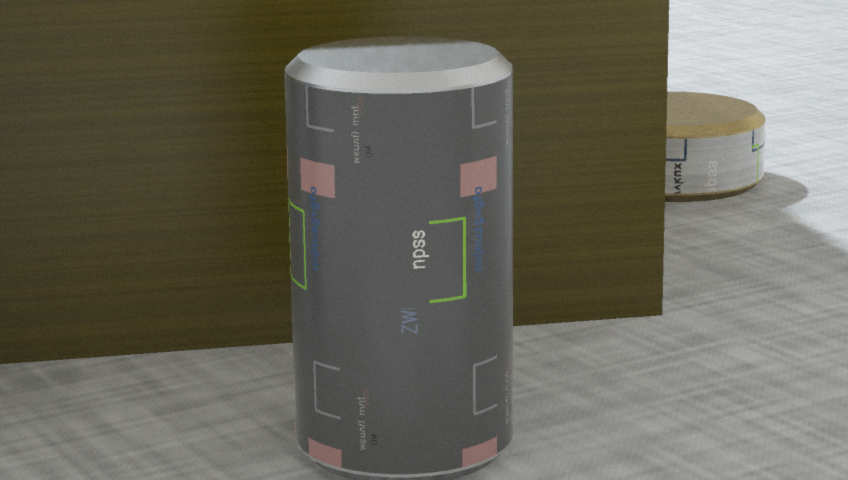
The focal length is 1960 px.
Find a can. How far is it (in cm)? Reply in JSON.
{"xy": [401, 255], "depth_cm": 54.8}
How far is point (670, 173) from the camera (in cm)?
87.1
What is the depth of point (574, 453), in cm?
59.3
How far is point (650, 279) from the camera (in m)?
0.72
